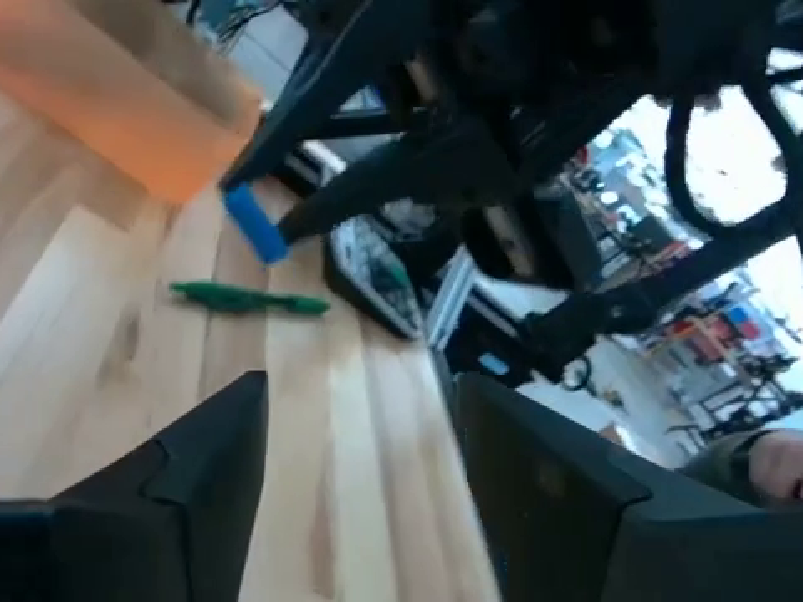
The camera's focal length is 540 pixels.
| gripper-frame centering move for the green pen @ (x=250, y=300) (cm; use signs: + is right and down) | (-5.8, 6.0) |
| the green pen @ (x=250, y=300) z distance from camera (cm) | 34.8 |
